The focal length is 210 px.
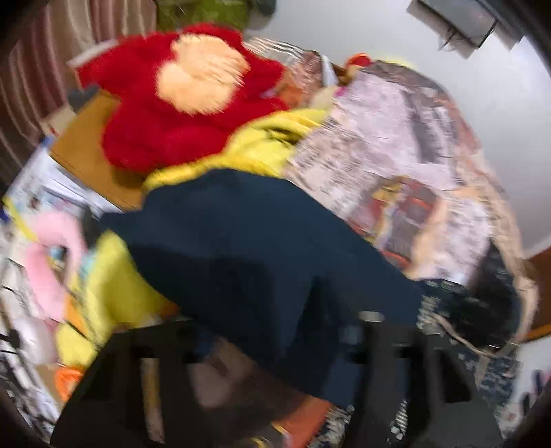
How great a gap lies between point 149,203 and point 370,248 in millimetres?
177

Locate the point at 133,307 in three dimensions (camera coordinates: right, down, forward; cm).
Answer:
(-7.6, 4.6, 8.7)

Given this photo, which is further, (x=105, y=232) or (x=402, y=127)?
(x=402, y=127)

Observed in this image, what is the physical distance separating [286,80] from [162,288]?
52.9cm

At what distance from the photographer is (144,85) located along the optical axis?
0.172 meters

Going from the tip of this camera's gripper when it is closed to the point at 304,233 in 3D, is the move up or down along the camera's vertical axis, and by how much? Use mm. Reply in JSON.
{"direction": "up", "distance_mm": 28}

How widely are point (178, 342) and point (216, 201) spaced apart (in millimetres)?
83

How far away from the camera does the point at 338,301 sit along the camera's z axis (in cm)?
8.9

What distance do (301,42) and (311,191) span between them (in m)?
1.293

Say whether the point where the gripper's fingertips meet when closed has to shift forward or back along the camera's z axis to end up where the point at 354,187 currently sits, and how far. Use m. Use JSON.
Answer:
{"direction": "forward", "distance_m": 0.075}

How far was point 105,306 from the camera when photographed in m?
0.078

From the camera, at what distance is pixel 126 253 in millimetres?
94

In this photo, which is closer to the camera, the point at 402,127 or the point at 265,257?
the point at 265,257

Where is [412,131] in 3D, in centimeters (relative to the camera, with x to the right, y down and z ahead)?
(25.2, -16.7, 30.7)

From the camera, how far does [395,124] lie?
301mm

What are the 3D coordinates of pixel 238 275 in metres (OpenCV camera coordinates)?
(-0.019, 0.027, 0.104)

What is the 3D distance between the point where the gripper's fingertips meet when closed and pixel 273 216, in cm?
3.8

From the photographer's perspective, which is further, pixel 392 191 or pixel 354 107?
pixel 354 107

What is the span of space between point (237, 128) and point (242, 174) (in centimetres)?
13.6

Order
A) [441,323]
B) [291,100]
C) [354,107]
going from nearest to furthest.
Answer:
[441,323]
[354,107]
[291,100]

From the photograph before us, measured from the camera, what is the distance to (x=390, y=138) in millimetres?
290

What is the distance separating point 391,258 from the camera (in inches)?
7.57

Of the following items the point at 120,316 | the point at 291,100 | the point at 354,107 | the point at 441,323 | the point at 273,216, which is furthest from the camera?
the point at 291,100

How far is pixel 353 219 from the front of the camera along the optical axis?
0.616 feet

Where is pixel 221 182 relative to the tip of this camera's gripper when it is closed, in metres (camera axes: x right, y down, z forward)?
(-0.036, -0.060, 0.003)

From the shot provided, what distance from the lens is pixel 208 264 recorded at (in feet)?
0.333

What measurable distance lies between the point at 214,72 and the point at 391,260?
0.987ft
